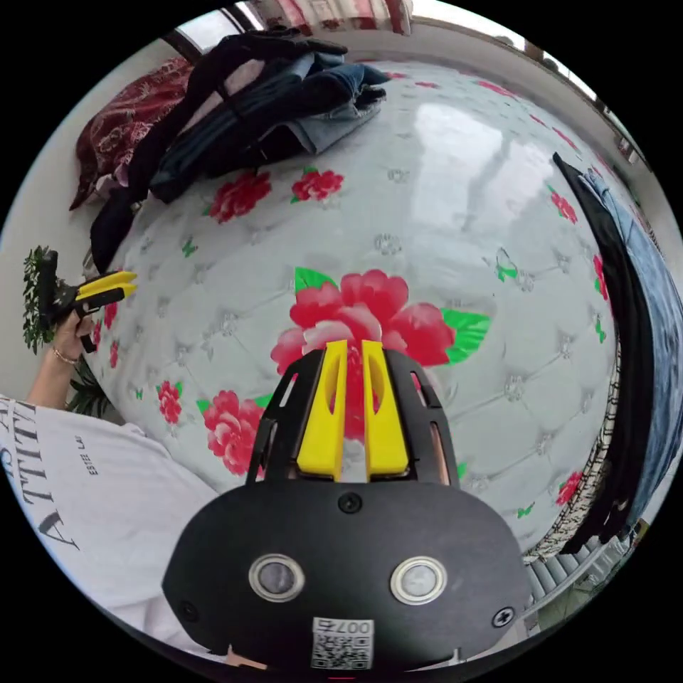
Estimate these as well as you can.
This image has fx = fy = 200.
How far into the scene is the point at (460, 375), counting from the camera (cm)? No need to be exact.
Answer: ~20 centimetres
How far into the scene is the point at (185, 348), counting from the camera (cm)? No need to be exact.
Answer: ~27 centimetres
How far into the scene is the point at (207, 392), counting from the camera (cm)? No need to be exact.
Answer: ~26 centimetres
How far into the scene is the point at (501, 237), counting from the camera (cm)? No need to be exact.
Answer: ~19 centimetres
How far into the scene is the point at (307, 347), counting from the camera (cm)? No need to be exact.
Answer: ~23 centimetres
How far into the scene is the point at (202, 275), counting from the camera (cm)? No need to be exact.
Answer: ~27 centimetres
